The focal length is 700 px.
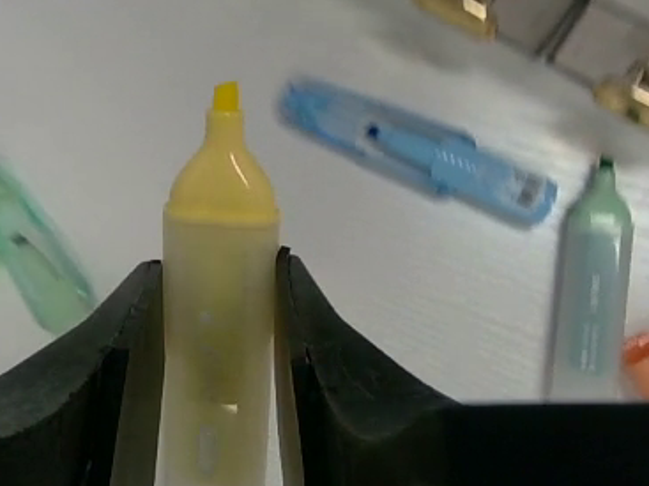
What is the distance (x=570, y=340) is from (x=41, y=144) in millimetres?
243

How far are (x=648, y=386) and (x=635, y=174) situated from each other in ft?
0.27

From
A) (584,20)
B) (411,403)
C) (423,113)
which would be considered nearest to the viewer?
(411,403)

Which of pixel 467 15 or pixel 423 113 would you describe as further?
pixel 423 113

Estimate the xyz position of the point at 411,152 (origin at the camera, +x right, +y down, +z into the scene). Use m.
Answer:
(0.035, -0.037, 0.291)

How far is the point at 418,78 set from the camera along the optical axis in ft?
0.99

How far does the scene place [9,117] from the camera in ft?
1.04

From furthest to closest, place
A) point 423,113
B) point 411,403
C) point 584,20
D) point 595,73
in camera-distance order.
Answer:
point 423,113 > point 595,73 > point 584,20 > point 411,403

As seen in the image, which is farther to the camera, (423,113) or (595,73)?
(423,113)

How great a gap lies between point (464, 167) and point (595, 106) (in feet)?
0.20

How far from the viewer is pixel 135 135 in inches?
12.24

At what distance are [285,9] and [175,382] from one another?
0.21m

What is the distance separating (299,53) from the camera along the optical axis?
0.31m

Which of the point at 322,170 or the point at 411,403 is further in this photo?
the point at 322,170

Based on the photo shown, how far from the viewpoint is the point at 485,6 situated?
0.867ft

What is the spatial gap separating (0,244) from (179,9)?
0.14m

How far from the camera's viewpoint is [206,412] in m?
0.15

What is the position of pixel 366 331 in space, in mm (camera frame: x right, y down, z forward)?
(17, 36, 297)

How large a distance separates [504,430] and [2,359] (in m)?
0.32

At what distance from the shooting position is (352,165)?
30.3 cm

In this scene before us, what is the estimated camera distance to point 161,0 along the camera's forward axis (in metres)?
0.32

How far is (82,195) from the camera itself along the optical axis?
12.23 inches

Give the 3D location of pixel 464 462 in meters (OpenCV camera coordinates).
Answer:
(0.006, 0.010, 0.034)
